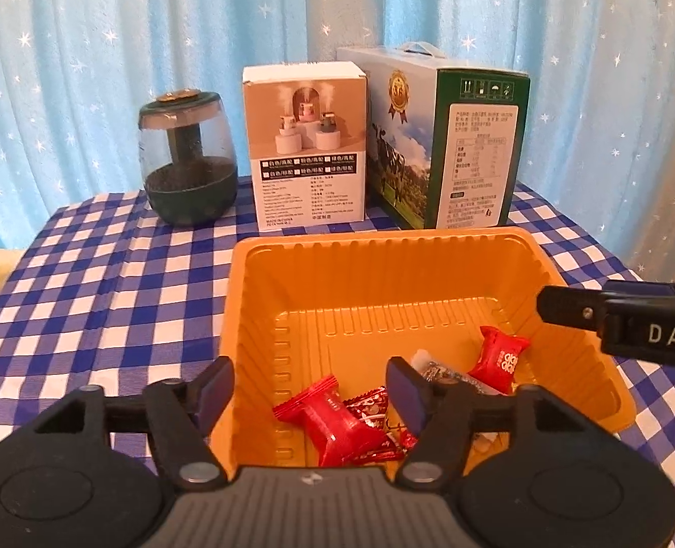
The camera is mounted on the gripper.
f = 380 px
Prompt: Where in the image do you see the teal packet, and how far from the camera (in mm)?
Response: can't see any teal packet

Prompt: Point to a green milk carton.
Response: 449,138

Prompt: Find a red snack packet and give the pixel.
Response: 334,420

